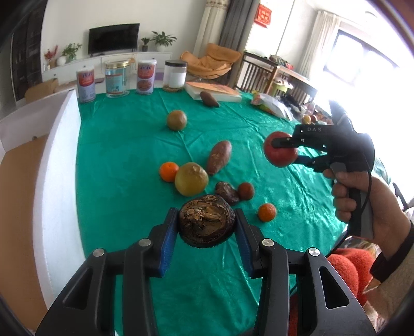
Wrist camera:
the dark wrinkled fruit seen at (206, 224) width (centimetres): 3.9
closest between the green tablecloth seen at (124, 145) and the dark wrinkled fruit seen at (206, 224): dark wrinkled fruit
